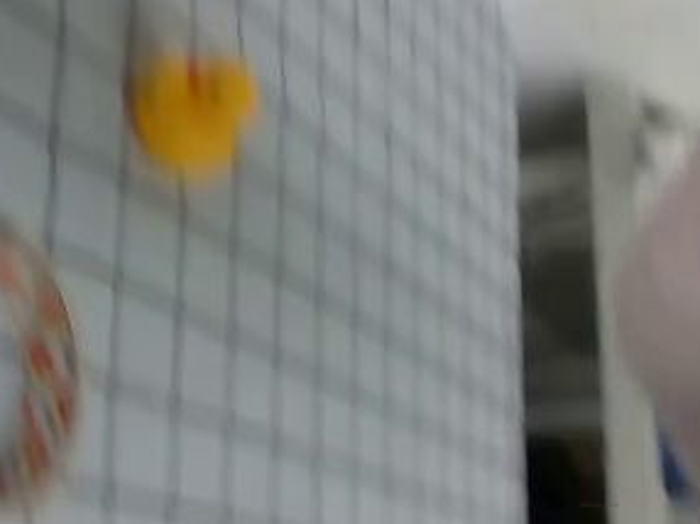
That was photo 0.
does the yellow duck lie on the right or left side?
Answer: left
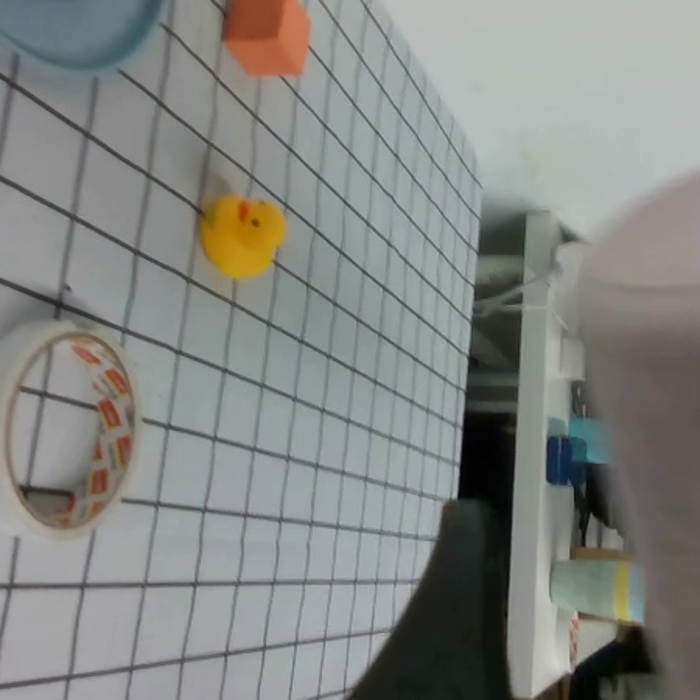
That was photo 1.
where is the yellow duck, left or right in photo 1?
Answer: left
